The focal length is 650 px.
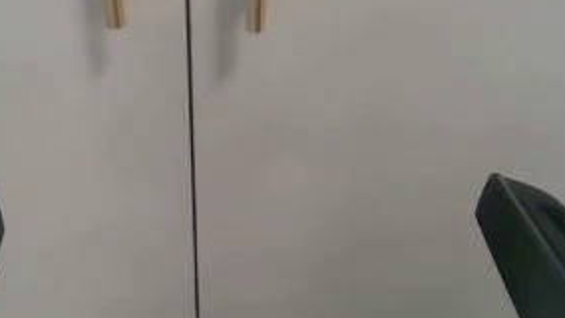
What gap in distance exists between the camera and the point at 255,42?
0.421 meters

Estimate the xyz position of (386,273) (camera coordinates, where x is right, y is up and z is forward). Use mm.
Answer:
(87, -99, 566)

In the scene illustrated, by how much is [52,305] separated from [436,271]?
13.58 inches

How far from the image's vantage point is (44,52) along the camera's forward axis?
41.3cm

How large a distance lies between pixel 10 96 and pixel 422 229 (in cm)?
33.0

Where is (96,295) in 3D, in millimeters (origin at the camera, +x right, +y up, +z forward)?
(-170, -123, 563)

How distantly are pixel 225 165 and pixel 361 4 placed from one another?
15.0 cm

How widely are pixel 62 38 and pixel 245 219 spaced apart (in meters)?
0.199

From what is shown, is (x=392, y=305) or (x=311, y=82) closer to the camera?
(x=311, y=82)

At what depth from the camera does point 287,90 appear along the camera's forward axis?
1.454 ft

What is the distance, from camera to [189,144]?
0.468 metres

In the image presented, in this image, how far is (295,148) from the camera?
0.475 m

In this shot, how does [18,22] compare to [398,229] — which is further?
[398,229]

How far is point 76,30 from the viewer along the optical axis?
40.5cm

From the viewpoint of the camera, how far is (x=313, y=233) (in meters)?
0.530

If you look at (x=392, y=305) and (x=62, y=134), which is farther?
(x=392, y=305)

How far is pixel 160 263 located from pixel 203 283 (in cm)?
4.6

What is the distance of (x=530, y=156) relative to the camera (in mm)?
491

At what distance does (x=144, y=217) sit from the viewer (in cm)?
50.8

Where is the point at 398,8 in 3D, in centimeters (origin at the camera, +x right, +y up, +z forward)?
(6.7, 8.9, 41.3)

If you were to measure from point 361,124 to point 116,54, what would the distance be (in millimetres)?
173
